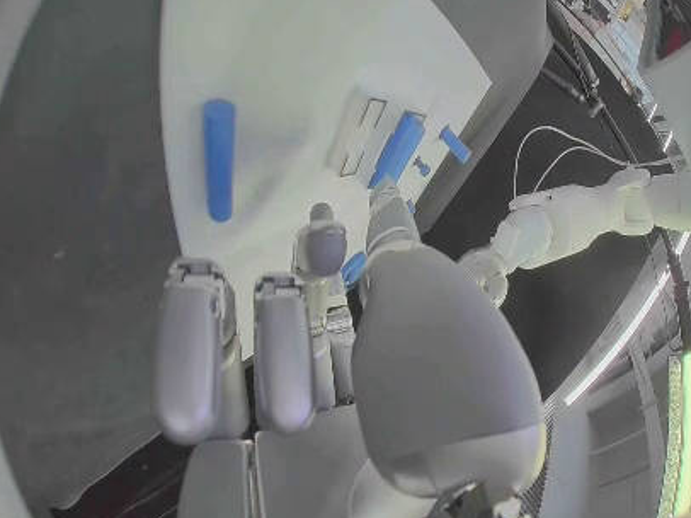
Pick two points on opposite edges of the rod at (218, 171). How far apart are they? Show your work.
Physical span ≈ 4.9 cm
Endpoints: (218, 99), (218, 222)
Span in the image = 222 - 99 = 123 px
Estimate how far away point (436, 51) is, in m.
0.157
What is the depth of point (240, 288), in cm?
18.8
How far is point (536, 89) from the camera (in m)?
0.526
